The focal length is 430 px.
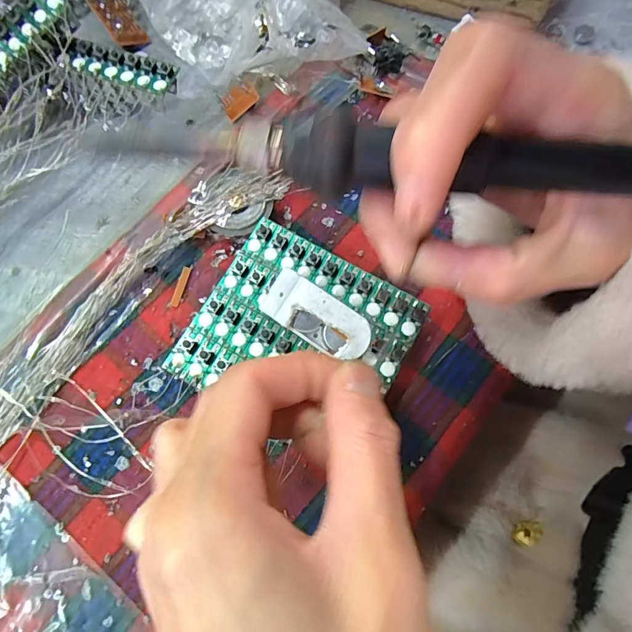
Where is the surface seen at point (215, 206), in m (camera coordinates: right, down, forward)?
(-0.051, -0.056, 0.221)

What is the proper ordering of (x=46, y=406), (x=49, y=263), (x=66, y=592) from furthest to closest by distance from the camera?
(x=49, y=263)
(x=46, y=406)
(x=66, y=592)

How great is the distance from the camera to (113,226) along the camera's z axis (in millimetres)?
233

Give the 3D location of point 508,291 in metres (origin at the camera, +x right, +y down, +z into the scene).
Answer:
(0.054, -0.007, 0.119)

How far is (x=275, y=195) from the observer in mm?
224

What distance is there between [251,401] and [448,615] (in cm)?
21.9

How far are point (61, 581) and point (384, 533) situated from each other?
0.167 metres

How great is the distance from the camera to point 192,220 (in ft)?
0.718

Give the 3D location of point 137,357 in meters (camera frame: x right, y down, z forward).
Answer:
(-0.088, 0.020, 0.211)

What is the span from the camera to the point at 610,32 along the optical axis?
276 millimetres

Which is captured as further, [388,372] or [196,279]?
[196,279]

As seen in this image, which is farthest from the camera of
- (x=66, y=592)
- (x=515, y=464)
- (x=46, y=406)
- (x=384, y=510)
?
(x=515, y=464)

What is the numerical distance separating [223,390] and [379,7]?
28.5 cm

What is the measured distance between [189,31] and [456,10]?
0.167 m

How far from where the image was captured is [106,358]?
0.211 meters

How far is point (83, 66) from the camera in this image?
22.6cm

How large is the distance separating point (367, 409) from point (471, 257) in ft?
0.169

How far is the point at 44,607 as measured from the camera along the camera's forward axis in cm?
18.0

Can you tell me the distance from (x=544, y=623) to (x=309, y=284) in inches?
8.21

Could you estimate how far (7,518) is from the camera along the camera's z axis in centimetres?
18.9

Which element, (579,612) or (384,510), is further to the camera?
(579,612)

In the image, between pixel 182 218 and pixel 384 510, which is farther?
pixel 182 218

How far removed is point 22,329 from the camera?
21.3 cm
